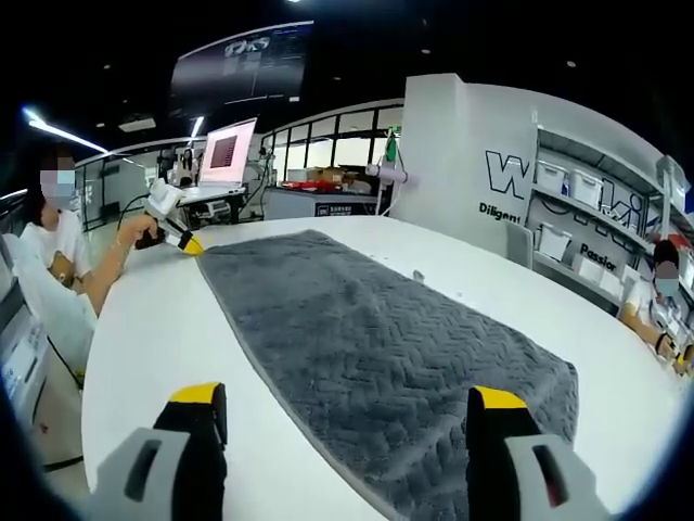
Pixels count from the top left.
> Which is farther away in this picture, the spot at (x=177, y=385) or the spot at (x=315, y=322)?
the spot at (x=315, y=322)
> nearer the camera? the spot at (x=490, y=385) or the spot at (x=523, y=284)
the spot at (x=490, y=385)
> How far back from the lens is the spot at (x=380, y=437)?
14.5 centimeters
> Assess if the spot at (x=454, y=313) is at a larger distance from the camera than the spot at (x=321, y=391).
yes
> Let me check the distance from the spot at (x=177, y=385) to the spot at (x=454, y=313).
38.2 centimeters
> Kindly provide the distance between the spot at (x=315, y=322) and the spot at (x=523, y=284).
60.0 centimeters
